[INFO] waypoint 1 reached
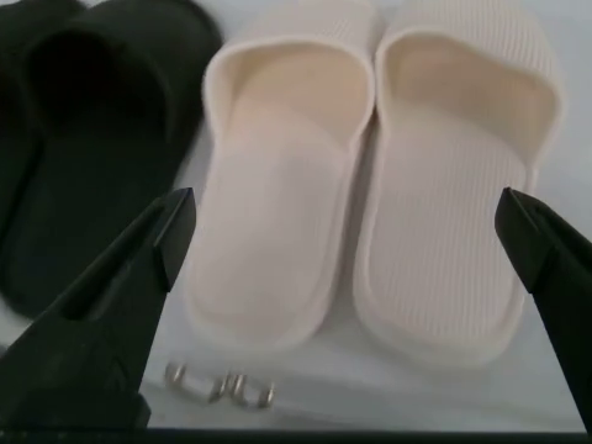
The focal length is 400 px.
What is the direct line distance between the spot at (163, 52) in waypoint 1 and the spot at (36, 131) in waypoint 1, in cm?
13.7cm
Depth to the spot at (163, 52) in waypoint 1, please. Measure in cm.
25.7cm
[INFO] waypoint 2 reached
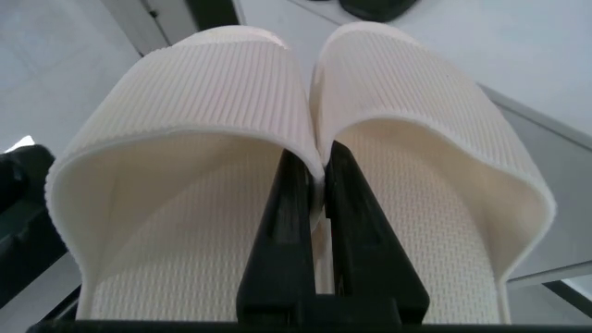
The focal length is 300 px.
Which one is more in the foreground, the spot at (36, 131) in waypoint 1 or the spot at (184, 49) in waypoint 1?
the spot at (184, 49) in waypoint 1
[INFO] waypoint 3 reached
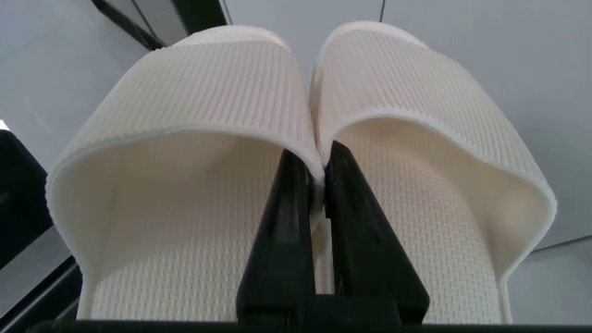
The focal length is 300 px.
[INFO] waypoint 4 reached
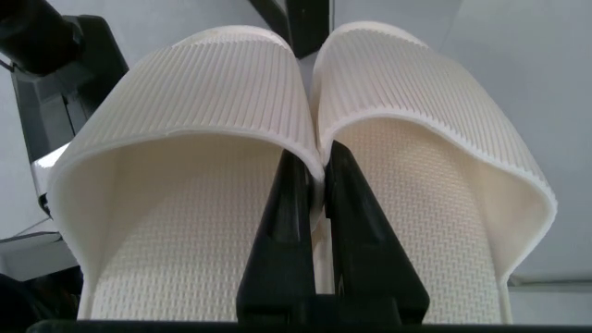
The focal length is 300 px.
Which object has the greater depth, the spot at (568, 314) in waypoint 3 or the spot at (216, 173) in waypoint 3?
the spot at (568, 314) in waypoint 3
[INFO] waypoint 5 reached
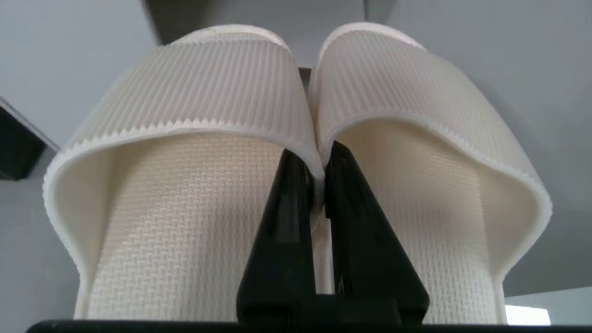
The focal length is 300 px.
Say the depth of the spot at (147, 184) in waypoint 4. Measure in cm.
16.6cm
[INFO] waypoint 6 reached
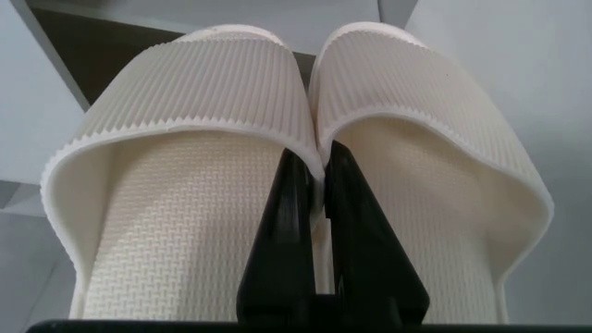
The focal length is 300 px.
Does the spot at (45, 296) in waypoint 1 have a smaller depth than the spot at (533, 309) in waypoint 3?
yes
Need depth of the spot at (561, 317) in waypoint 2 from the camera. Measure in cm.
64.5cm
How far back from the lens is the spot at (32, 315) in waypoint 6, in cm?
39.1cm
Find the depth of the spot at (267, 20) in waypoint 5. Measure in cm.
45.3cm
